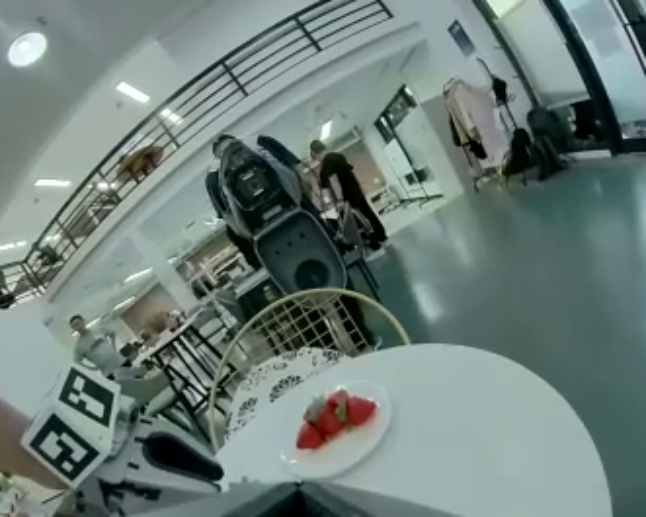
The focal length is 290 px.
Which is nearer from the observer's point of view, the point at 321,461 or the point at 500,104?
the point at 321,461

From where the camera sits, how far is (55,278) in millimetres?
4262

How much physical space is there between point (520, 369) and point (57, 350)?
4.39m

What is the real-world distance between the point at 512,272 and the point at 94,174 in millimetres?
5890

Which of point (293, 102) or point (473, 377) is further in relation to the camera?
point (293, 102)

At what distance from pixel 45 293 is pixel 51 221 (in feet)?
4.42

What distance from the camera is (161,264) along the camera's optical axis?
4.37m

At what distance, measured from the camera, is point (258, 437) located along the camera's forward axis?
37.7 centimetres

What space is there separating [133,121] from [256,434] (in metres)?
5.58

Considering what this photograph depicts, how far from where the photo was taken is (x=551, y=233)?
198.7 centimetres

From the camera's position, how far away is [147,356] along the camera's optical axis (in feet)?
7.37

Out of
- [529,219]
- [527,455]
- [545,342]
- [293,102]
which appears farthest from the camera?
[293,102]

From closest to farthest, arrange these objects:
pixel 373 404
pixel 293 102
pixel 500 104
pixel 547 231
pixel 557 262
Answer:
pixel 373 404
pixel 557 262
pixel 547 231
pixel 500 104
pixel 293 102

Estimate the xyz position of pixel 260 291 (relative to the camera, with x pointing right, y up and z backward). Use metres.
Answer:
(-0.430, -0.219, -2.005)

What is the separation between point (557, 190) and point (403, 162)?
2917mm

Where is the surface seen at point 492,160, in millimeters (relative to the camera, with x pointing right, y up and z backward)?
(2236, 1393, -3789)

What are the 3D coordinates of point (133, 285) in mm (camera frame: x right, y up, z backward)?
(-3189, -316, -4474)

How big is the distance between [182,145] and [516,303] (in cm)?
452.5

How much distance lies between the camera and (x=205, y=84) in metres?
4.24

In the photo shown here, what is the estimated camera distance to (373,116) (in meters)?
5.26

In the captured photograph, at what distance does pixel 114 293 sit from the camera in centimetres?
445.5

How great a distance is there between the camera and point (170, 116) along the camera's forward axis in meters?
4.35

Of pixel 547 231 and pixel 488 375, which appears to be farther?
pixel 547 231
